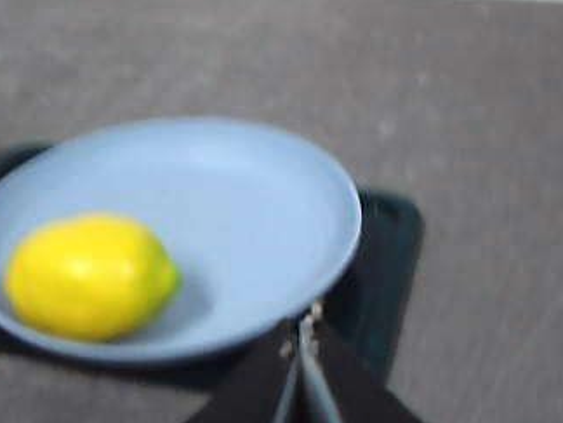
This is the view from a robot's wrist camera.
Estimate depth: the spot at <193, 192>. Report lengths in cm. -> I'd estimate 45.5 cm.
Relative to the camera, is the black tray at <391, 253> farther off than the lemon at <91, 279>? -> yes
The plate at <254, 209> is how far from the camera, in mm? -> I'd say 438 mm.
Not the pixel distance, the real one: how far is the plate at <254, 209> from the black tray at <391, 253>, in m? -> It's about 0.081 m.
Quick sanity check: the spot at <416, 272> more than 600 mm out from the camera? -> no
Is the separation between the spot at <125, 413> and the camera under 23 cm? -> no
